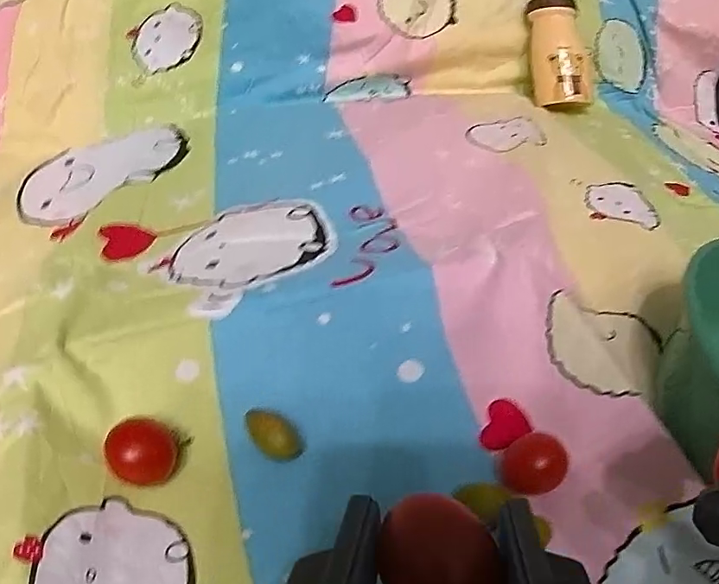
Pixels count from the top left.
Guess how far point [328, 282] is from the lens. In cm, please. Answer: 28.0 centimetres
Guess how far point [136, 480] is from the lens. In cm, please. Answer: 20.7 centimetres
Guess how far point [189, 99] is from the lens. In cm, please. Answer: 53.1 centimetres
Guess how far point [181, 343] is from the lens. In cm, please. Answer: 25.3 centimetres
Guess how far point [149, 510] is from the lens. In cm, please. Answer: 20.9 centimetres
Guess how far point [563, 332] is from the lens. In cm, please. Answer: 26.0 centimetres
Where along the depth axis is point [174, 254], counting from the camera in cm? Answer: 32.4 centimetres
